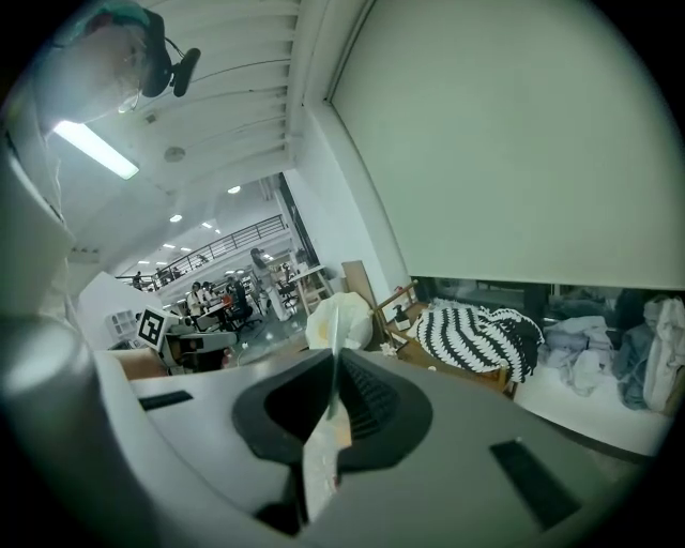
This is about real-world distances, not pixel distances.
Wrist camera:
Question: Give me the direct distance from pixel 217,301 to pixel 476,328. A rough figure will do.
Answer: Approx. 457 centimetres.

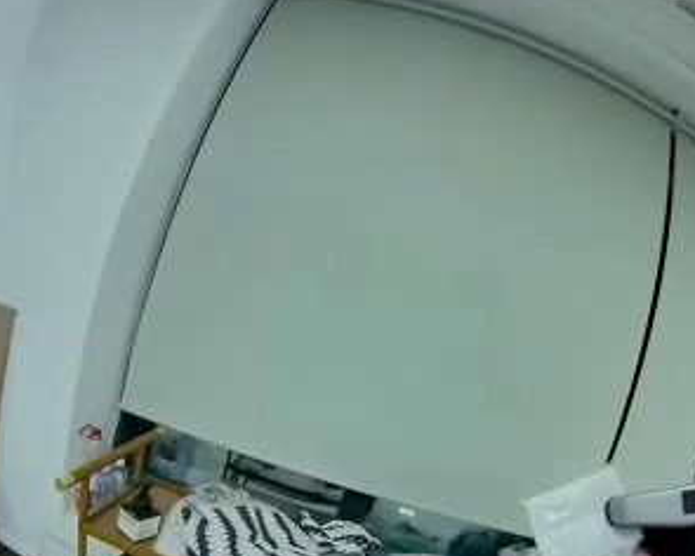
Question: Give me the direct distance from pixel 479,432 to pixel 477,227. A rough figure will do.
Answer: Approx. 68 centimetres.

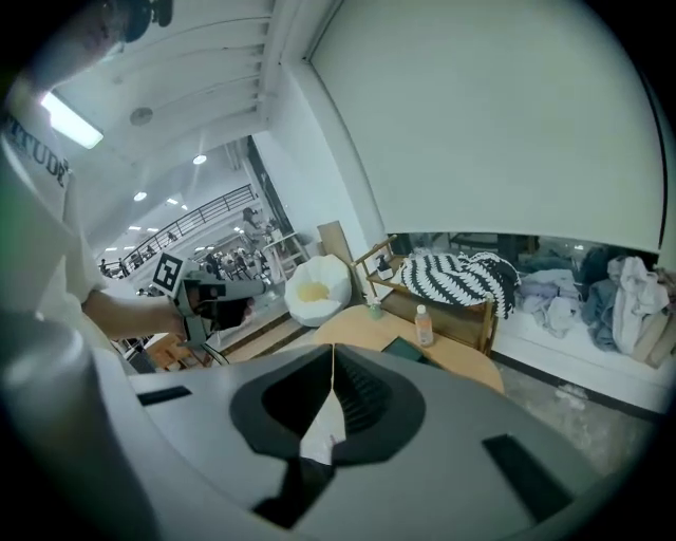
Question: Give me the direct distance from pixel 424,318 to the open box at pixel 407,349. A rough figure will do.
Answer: Approx. 15 centimetres.

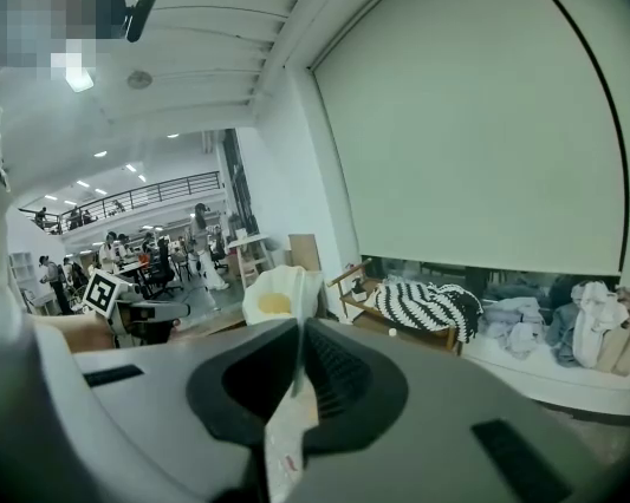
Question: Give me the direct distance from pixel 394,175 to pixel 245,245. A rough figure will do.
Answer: Approx. 201 centimetres.

